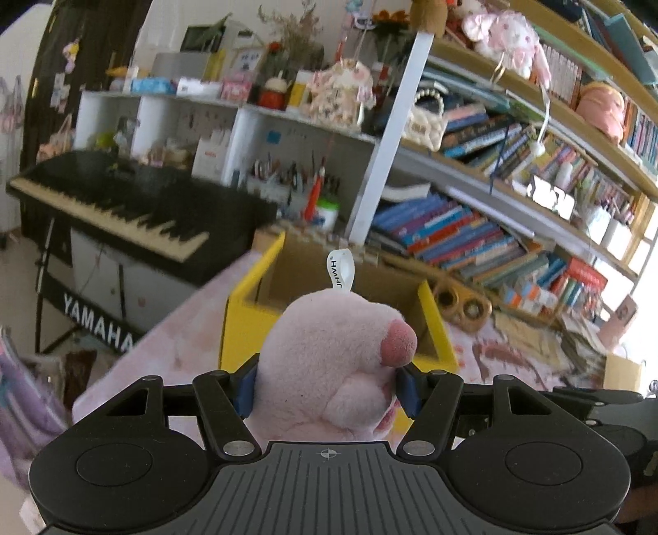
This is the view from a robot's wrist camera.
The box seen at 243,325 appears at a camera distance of 27.7 cm.
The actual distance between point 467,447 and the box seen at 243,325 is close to 24.8 cm.
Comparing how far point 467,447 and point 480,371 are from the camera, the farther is point 480,371.
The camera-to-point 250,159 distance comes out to 88.7 cm.
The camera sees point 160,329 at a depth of 34.9 cm.
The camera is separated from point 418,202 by 75.9 cm.
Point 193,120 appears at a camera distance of 94.8 cm.
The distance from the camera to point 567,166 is 60.2 cm.
